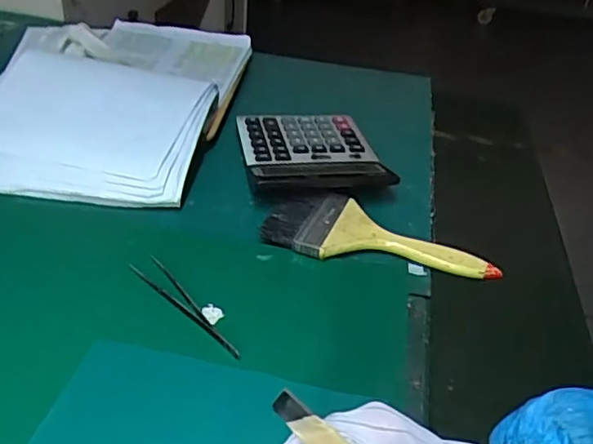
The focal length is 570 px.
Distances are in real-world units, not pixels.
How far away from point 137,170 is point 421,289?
0.287 m

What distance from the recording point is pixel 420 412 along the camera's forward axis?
400mm

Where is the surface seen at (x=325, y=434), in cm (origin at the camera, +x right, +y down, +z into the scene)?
(1.4, 10.2, 27.6)

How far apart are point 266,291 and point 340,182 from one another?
15.3 centimetres

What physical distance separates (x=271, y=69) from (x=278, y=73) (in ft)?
0.046

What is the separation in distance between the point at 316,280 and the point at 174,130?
0.224 meters

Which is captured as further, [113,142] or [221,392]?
[113,142]

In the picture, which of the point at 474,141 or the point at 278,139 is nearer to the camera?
the point at 278,139

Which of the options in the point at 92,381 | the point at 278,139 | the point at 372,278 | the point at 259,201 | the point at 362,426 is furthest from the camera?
the point at 278,139

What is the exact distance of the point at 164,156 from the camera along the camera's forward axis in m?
0.566

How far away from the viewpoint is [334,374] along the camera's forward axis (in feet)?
1.351

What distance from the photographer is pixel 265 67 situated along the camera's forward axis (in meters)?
0.928

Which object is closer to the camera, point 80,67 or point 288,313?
point 288,313

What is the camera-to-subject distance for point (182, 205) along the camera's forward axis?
1.834 feet

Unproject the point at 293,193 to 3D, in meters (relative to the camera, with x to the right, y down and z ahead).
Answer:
(-0.003, -0.028, 0.561)

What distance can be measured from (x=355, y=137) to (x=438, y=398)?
889mm

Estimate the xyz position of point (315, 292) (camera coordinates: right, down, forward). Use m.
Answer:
(0.016, 0.060, 0.488)

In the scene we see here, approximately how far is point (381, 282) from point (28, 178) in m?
0.352

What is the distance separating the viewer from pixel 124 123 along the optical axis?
1.912ft

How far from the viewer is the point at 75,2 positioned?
1004 millimetres

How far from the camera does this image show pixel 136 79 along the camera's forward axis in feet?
2.111

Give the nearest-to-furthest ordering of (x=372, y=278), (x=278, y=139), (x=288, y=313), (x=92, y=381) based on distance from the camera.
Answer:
(x=92, y=381) < (x=288, y=313) < (x=372, y=278) < (x=278, y=139)

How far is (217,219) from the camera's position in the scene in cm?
55.2
